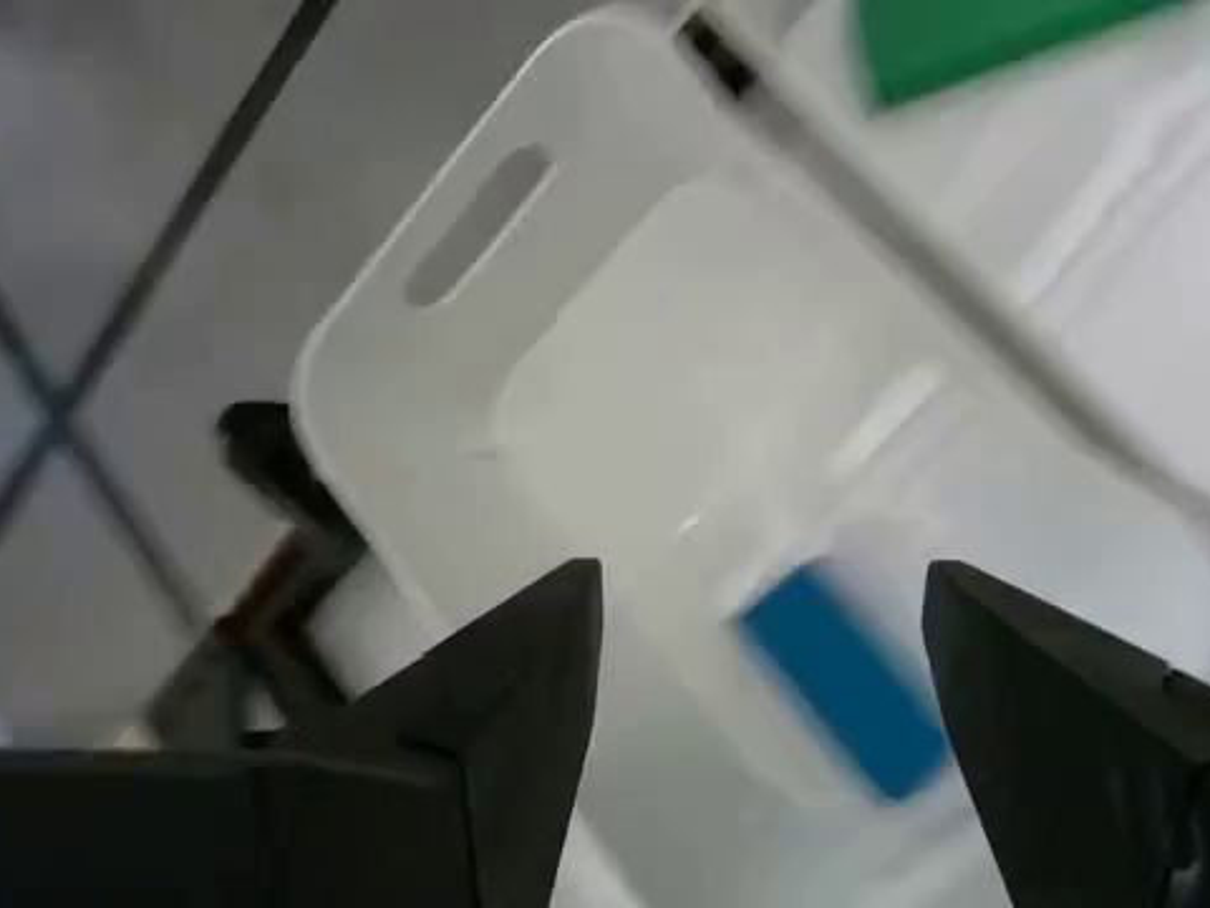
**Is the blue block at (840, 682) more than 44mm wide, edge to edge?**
no

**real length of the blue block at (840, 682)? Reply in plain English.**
Judging from the image, the blue block at (840, 682) is about 65mm long.

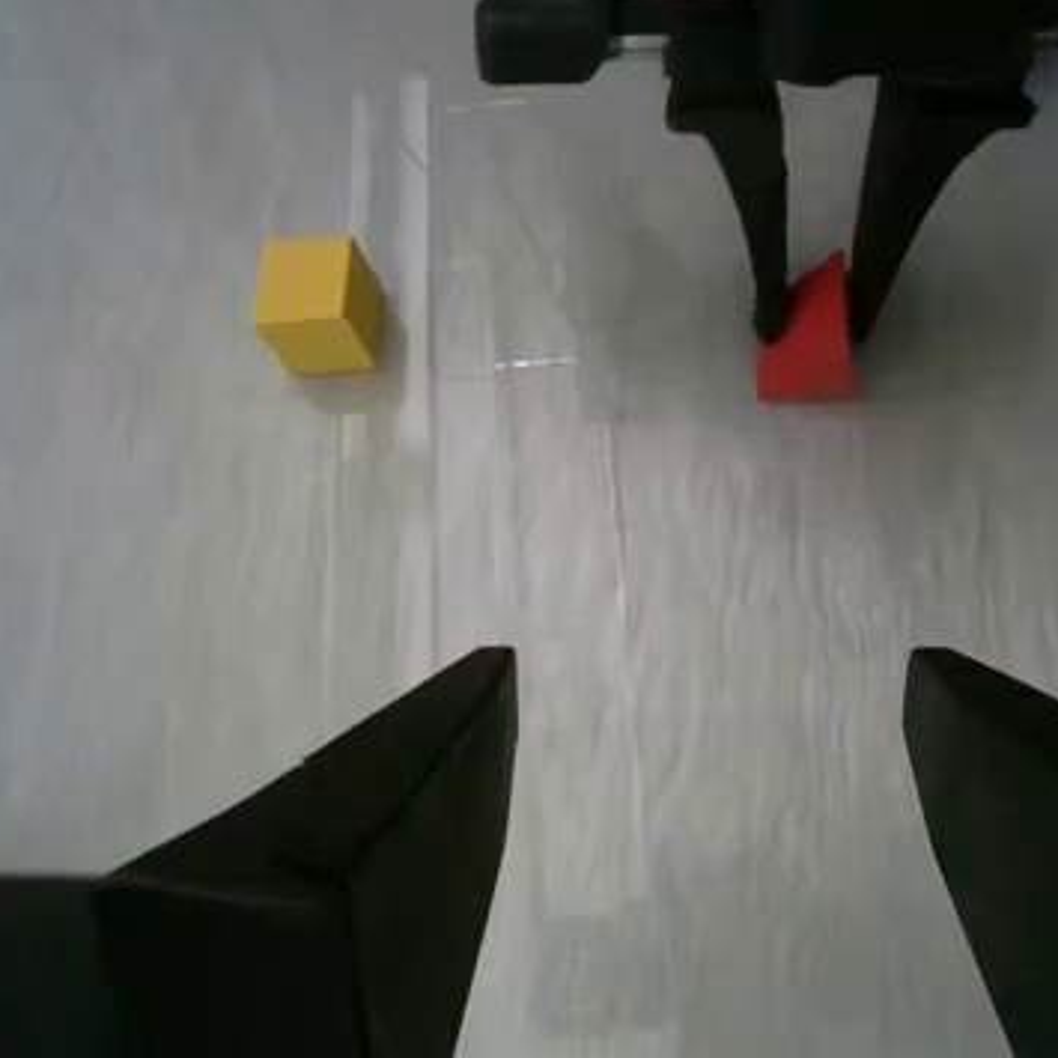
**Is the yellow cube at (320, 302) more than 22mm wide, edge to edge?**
yes

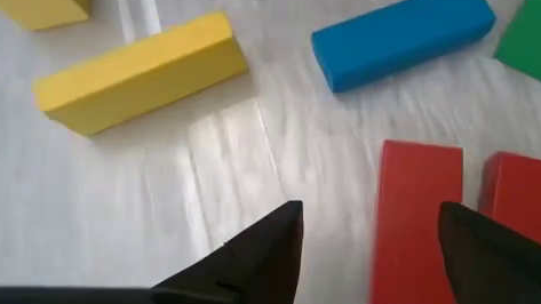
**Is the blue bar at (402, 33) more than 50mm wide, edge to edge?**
no

